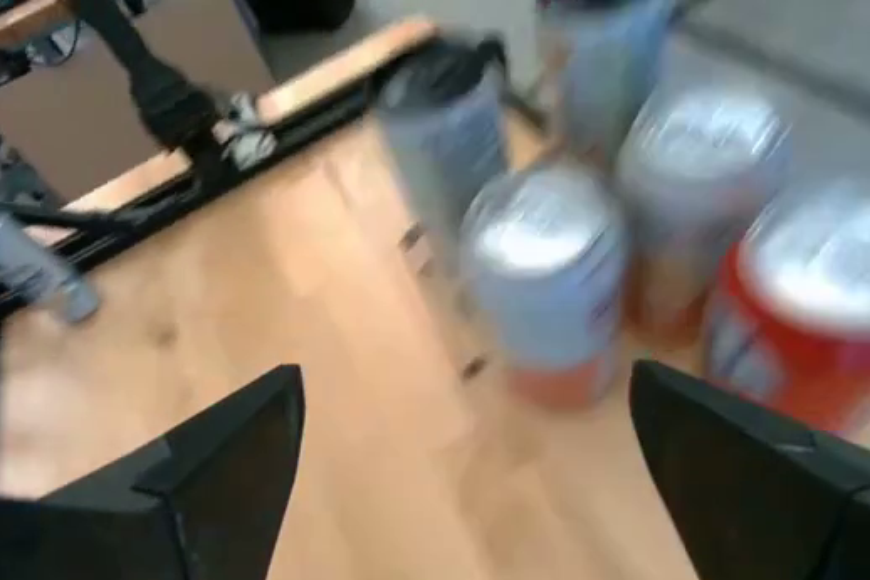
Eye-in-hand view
Someone behind the camera has a finger on the silver can at (545, 227). Should I tell them to slide it left or right to reach the red can at (828, 320)?
A) left
B) right
B)

A cursor meant for the red can at (828, 320) was placed on the silver can at (545, 227) by mistake. Which direction, as seen in this photo, corrects it: right or left?
A) left
B) right
B)

